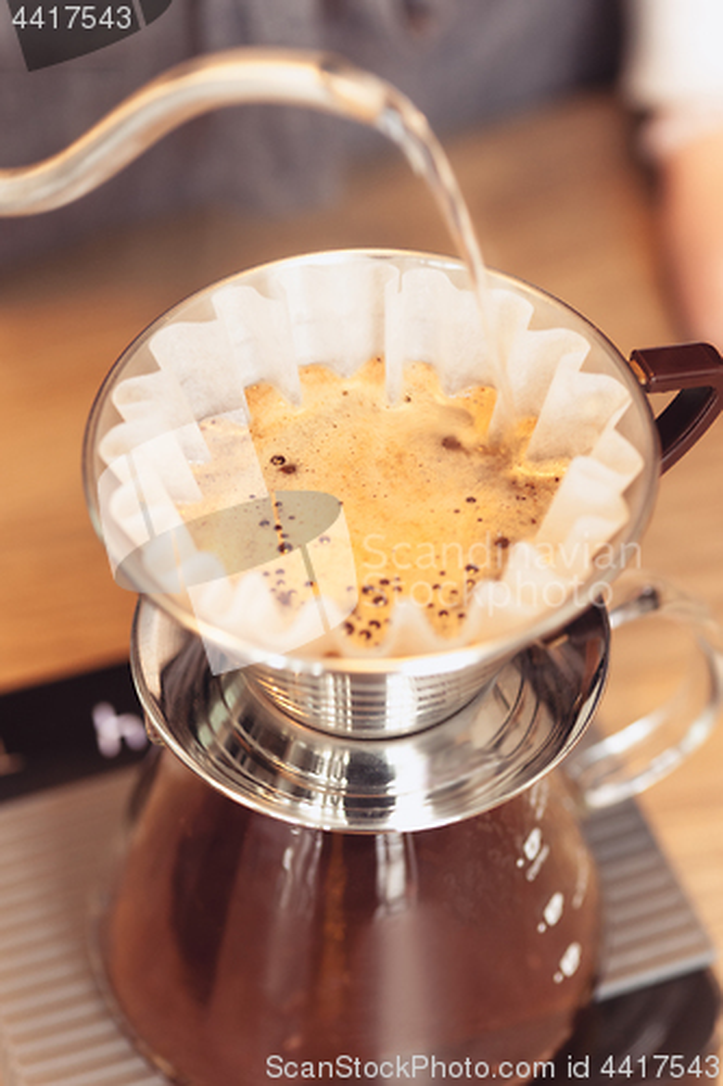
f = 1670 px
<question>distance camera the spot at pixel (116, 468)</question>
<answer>12.6 inches.</answer>
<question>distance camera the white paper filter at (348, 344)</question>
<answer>14.4 inches.</answer>
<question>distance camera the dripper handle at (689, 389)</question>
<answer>13.4 inches.</answer>
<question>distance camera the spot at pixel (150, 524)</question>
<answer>12.7 inches.</answer>
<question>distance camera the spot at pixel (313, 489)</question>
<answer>13.9 inches.</answer>
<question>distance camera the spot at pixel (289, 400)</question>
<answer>14.4 inches.</answer>
